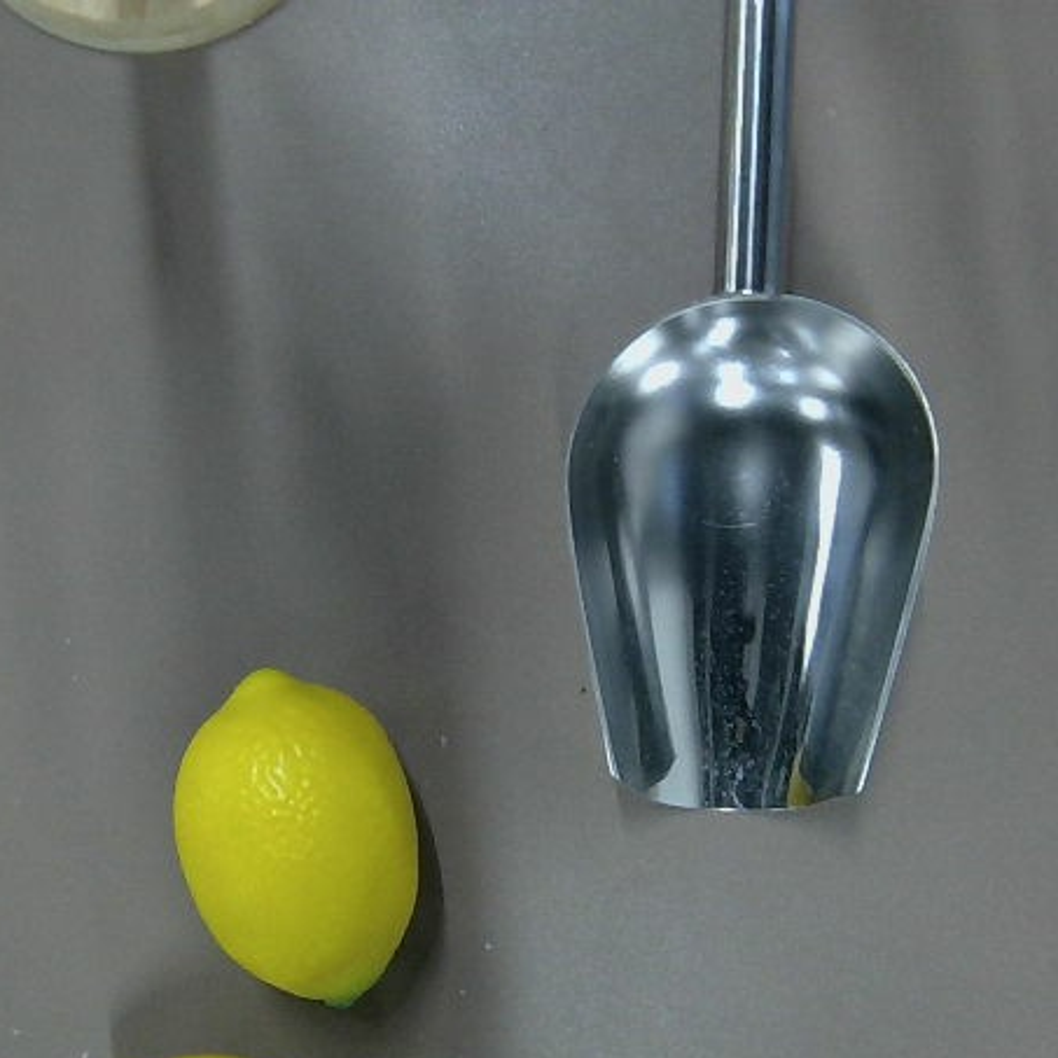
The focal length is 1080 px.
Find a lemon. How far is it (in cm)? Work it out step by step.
Position in the image: (293, 818)
Endpoints: (252, 972), (344, 695)
Size in pixels = sqrt((344 - 252)^2 + (972 - 695)^2) = 292 px
True size: about 7.7 cm
Depth = focal length * true size / size in pixels = 1080 * 7.7 / 292 = 28.5 cm
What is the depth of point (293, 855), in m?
0.277
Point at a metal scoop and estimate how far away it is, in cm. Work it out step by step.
Position in the image: (750, 472)
Endpoints: (587, 405), (926, 405)
Size in pixels = 926 - 587 = 339 px
True size: about 8.8 cm
Depth = focal length * true size / size in pixels = 1080 * 8.8 / 339 = 28.0 cm
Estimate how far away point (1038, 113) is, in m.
0.323
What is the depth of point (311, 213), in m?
0.349
